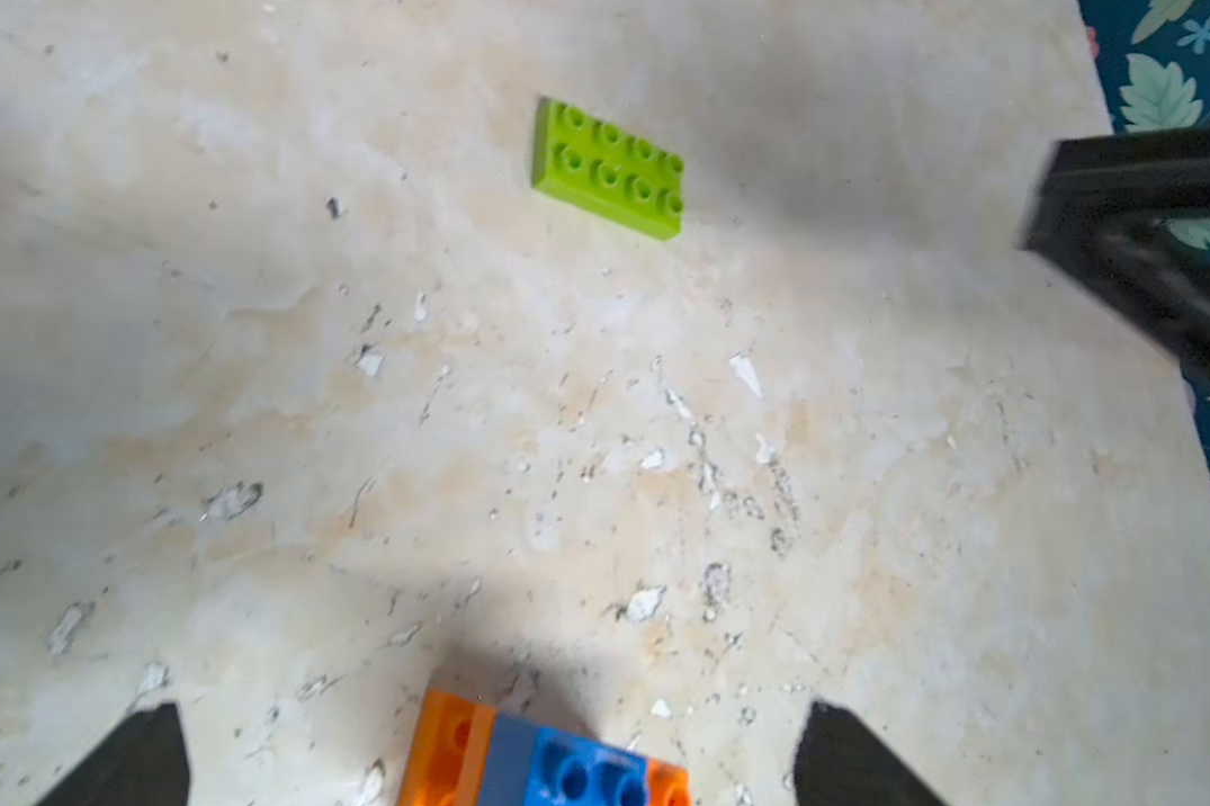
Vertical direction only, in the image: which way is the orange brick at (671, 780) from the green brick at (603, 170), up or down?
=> down
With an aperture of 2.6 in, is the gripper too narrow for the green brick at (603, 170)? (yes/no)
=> no
